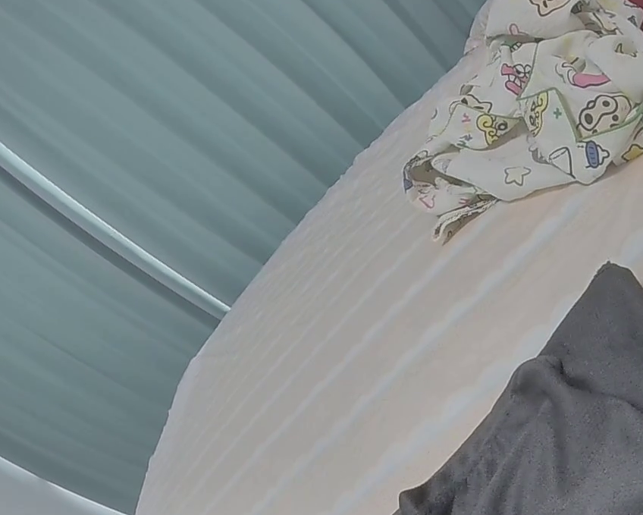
how about the spot at (x=553, y=139), is it farther than 10 centimetres from the camera
(Y/N)
Y

Say the depth of the spot at (x=269, y=172). In centimeters, please.
157.7

Between the spot at (x=492, y=295) and the spot at (x=313, y=191), which is at greater depth?
spot at (x=313, y=191)

Estimate depth: the spot at (x=500, y=510). In centimeters, please.
12.5

Using depth, how far is the spot at (x=313, y=191) from the spot at (x=189, y=291)? In centimeters, please.
64.5

